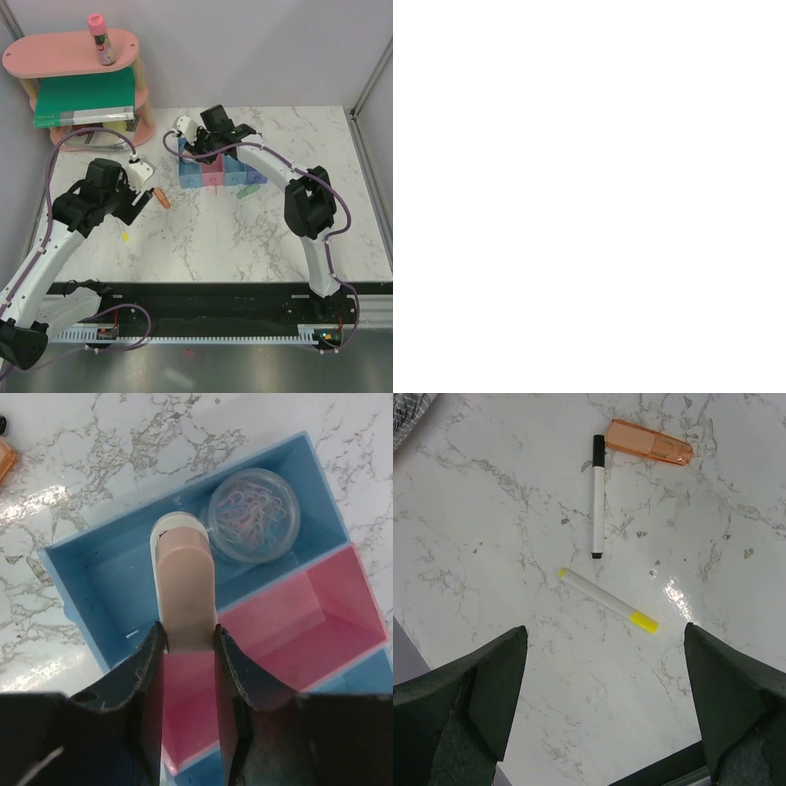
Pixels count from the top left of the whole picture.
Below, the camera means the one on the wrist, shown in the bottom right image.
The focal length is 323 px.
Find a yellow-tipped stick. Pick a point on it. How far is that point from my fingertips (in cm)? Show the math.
Where the fingertips would meet: at (604, 630), depth ≈ 14.9 cm
Yellow-tipped stick: at (607, 600), depth ≈ 34.6 cm
Forward = object depth - fingertip depth = 34.6 - 14.9 = 19.7 cm
Right of the fingertips ≈ 0.1 cm
Down from the fingertips ≈ -0.8 cm
Distance = √(forward² + right² + down²) = √(19.7² + 0.1² + (-0.8)²) = 19.7 cm
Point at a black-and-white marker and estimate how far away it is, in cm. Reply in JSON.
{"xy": [598, 495], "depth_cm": 32.5}
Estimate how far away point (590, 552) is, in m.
0.348
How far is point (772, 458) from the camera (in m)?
0.282
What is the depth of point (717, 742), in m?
0.103
